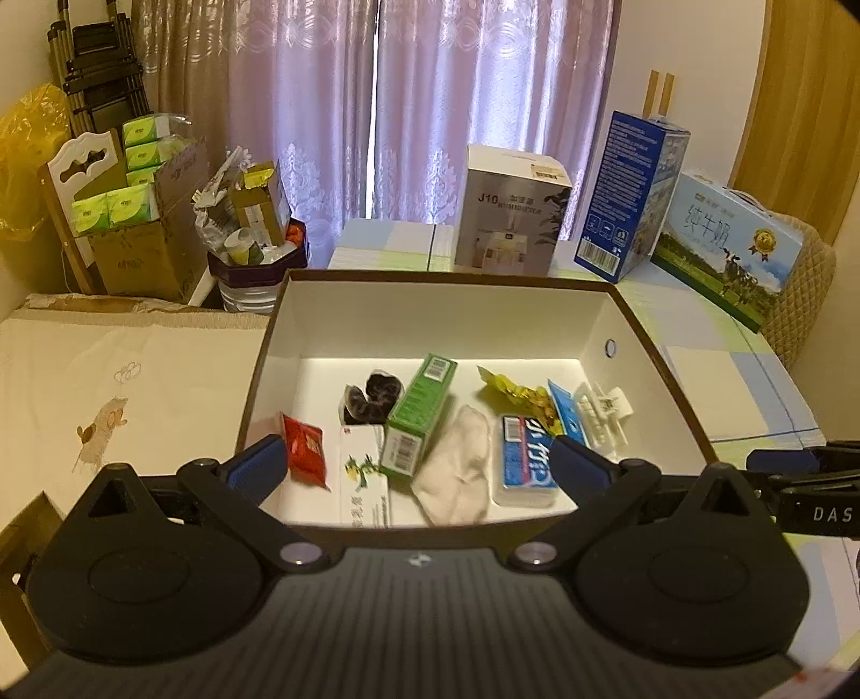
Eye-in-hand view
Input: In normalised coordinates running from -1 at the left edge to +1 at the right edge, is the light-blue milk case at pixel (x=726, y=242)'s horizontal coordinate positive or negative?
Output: positive
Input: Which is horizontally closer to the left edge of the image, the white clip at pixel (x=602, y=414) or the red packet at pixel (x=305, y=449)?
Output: the red packet
